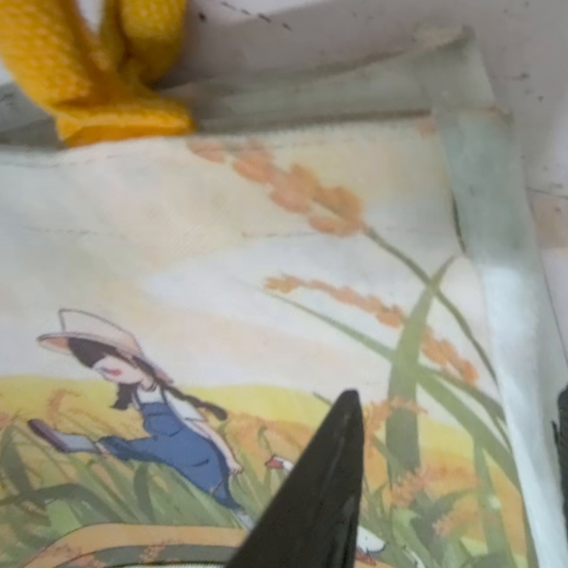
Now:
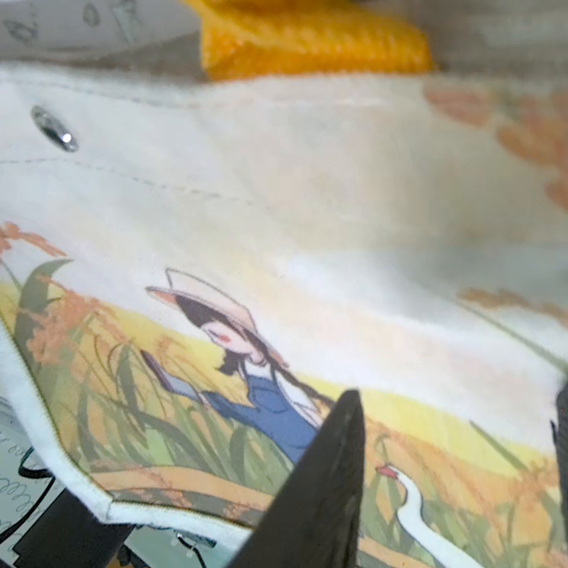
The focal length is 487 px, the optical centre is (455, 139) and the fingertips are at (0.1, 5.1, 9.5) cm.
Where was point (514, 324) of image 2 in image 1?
[306, 302]
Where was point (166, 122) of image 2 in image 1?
[40, 179]
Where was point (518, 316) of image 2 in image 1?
[304, 295]
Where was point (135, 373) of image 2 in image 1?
[23, 452]
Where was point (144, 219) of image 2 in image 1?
[37, 263]
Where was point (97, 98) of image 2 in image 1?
out of view
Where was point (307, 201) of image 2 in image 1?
[146, 227]
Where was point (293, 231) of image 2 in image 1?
[145, 254]
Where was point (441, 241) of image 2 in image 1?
[234, 243]
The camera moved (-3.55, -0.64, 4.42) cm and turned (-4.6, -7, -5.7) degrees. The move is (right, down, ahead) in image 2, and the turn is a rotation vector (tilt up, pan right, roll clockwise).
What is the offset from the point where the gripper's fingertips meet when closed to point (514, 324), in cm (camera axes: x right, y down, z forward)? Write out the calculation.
In image 1: (306, 302)
Lens distortion: small
Without the rotation = (306, 302) rotated by (4.6, 7, 5.7) degrees = (359, 244)
Shift in x = 359 − 514 = -155 px
Pixels from centre = 359 − 455 = -96 px
Depth = (focal length × move right − pixels from centre × move ahead) / shift = (487 × (-3.55) − (-96) × 4.42) / (-155) = (-1728.85 − (-424.32)) / (-155) = -1304.53 / (-155) = 8.4 cm
Right of the camera ≈ 1.0 cm
Down from the camera ≈ 3.0 cm
From the fingertips = (right, down, depth) − fingertips = (1.0, 3.0, 8.4) − (0.1, 5.1, 9.5) = (0.9, -2.1, -1.1) cm
Between the fingers? no
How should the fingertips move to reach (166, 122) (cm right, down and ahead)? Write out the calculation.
In image 1: (40, 179)
Lens distortion: small, but non-square pixels can throw off triangulation
Depth ≈ 8.6 cm
Right of the camera = (x − centre x) × depth / focal length = (166 − 455) × 8.6 / 487 = -5.1 cm
Down from the camera = (y − centre y) × depth / focal length = (122 − 139) × 8.6 / 487 = -0.3 cm
From the fingertips = (right, down, depth) − fingertips = (-5.1, -0.3, 8.6) − (0.1, 5.1, 9.5) = (-5.2, -5.4, -0.9) cm
Between the fingers? no
